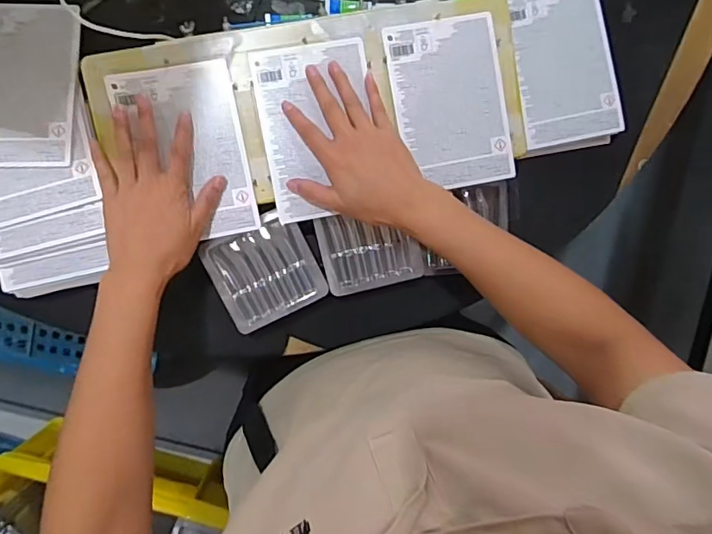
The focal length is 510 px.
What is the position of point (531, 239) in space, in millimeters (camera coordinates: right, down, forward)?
(297, -46, 855)

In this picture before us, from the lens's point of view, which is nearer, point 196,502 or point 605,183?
point 196,502

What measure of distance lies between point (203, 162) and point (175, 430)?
72.8cm

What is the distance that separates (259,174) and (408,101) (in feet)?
0.55

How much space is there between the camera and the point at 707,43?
0.58 m

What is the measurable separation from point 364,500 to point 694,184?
4.871 feet

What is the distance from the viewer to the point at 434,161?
524 mm

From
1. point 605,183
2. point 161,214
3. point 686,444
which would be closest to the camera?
point 686,444

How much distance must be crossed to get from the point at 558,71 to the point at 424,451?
45.5 cm

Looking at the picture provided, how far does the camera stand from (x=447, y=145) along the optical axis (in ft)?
1.72

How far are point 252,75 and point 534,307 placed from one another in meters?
0.34

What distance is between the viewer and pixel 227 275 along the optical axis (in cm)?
52.7

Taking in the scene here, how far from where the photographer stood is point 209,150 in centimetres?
50.1

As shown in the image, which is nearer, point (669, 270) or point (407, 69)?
point (407, 69)

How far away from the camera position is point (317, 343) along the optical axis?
0.58 meters

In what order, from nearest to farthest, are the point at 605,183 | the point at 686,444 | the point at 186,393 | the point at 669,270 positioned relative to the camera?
the point at 686,444
the point at 605,183
the point at 186,393
the point at 669,270

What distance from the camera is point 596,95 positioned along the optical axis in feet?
1.83

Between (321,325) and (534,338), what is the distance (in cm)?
23.7

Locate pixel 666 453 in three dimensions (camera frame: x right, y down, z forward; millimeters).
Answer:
(154, 93, 251)

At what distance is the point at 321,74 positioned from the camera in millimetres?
494

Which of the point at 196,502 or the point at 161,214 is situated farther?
the point at 196,502

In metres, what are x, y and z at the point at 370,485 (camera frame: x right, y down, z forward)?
(0.008, 0.125, 0.290)

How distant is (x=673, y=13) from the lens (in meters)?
0.57
